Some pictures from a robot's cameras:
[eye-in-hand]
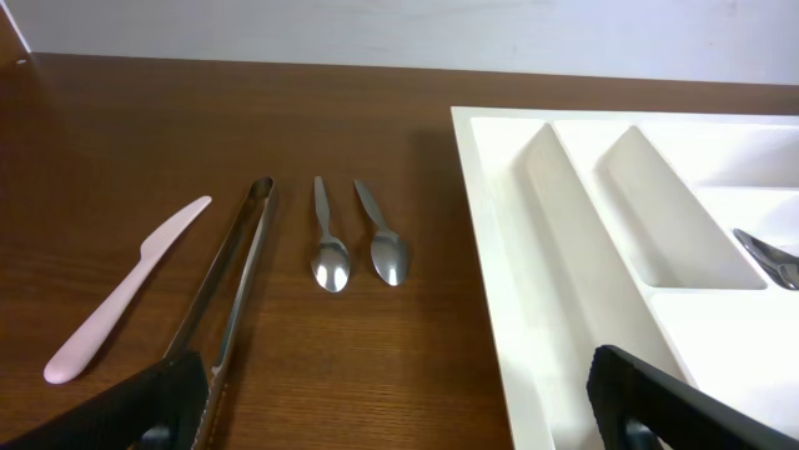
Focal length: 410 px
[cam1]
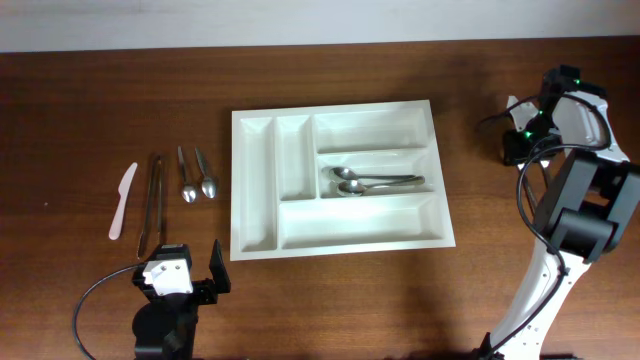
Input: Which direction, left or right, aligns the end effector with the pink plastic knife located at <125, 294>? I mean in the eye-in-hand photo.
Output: left
